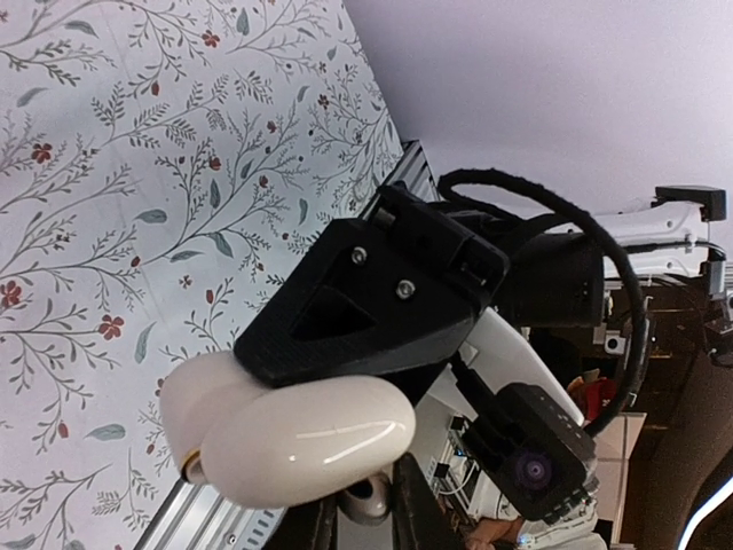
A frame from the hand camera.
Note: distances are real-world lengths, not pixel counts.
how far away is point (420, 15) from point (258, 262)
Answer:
Roughly 16.3 inches
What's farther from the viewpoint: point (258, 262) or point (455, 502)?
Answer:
Point (455, 502)
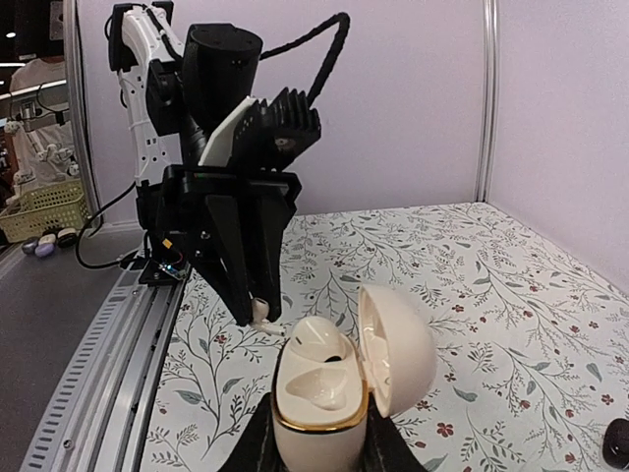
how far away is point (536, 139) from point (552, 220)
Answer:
Roughly 7.4 inches
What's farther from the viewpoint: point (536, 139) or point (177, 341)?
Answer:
Point (536, 139)
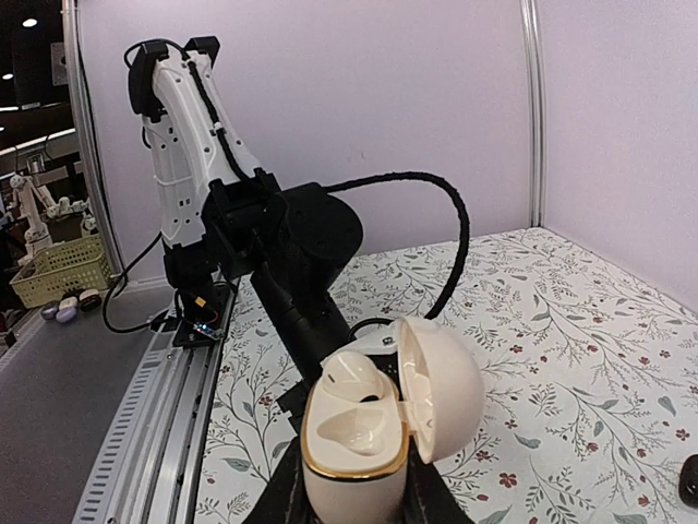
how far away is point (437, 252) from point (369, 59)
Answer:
Roughly 16.7 inches
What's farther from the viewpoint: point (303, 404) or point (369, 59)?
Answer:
Point (369, 59)
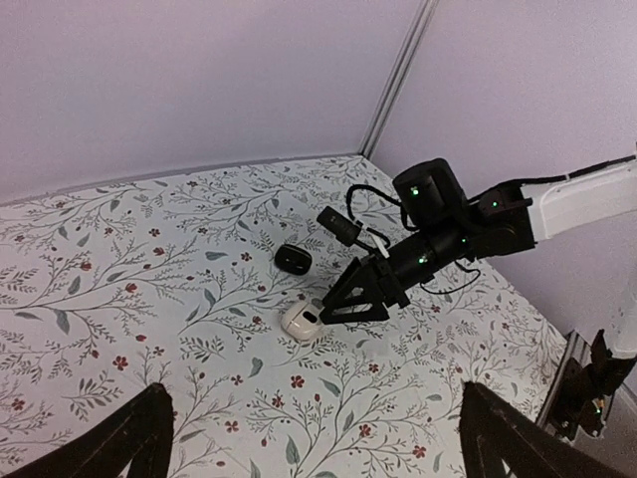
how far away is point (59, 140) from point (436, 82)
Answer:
Roughly 32.2 inches
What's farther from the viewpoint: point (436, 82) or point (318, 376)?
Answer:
Point (436, 82)
